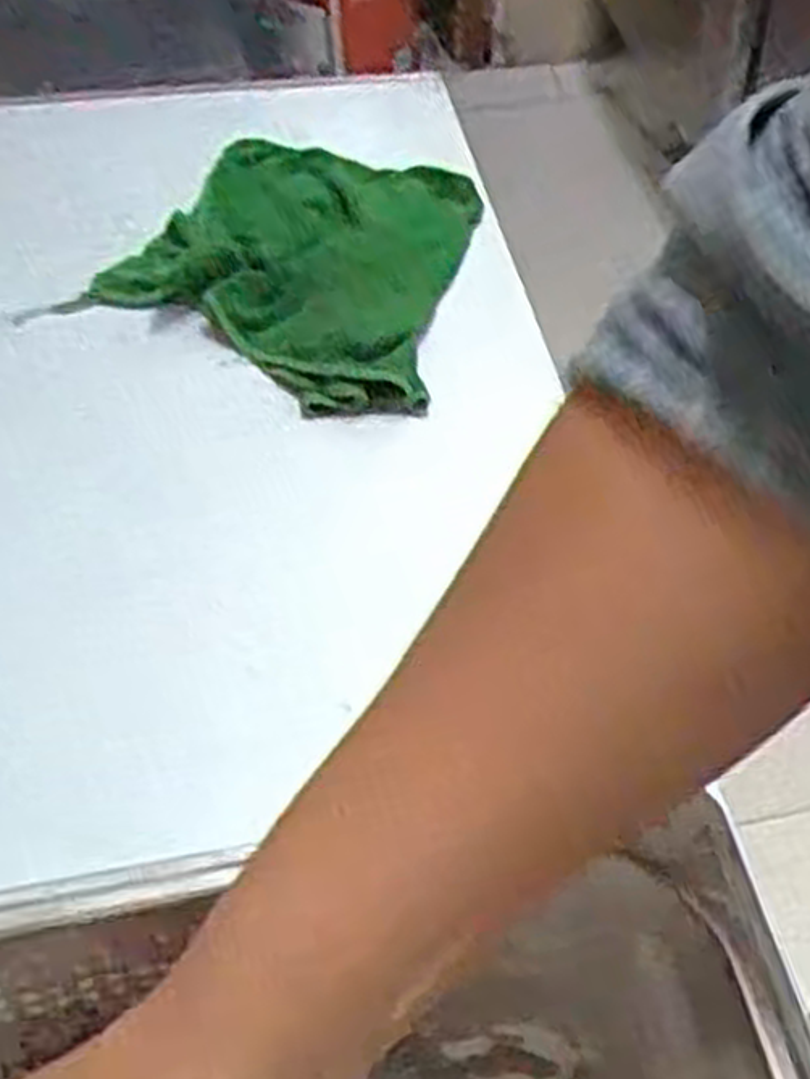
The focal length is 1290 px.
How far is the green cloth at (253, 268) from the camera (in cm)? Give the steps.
Opposite edges: (49, 306), (425, 413)
Actual span ~ 21.4 cm
Apparent span = sqrt((425 - 49)**2 + (413 - 306)**2) = 391 px
Distance = focal length * actual span / apparent span = 1290 * 21.4 / 391 = 70.6 cm
